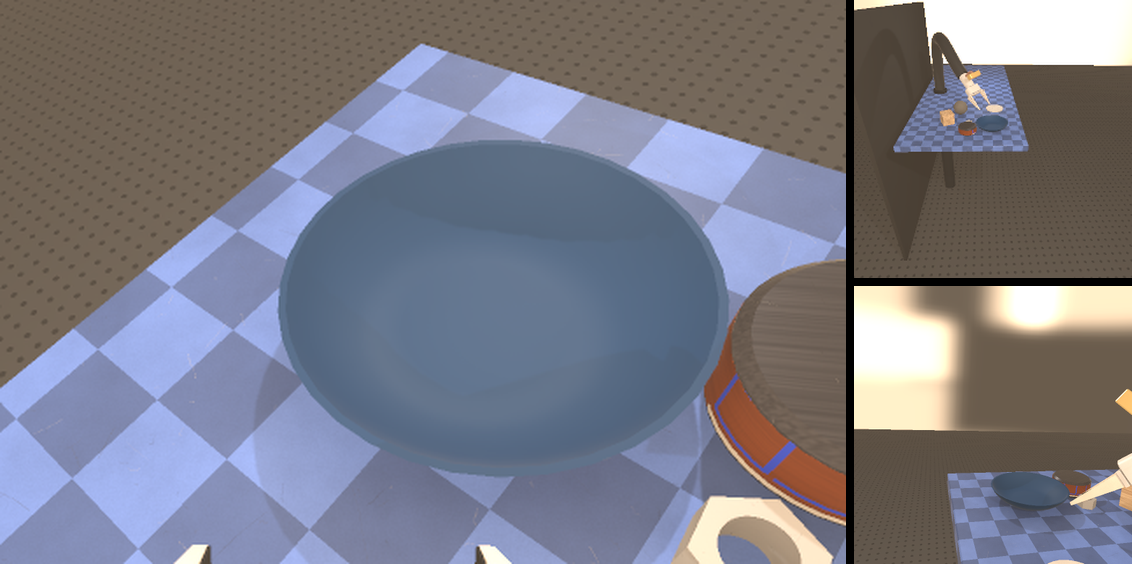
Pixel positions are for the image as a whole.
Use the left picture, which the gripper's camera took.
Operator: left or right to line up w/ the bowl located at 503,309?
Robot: right
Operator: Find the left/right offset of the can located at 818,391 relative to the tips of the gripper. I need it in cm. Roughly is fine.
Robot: right 14cm
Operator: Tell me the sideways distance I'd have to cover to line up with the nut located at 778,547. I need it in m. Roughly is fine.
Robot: right 0.13m
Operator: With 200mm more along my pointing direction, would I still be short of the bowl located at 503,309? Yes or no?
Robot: no
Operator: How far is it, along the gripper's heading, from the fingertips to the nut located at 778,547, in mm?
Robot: about 31mm
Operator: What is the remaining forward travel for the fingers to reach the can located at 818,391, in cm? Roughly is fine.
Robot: about 4cm
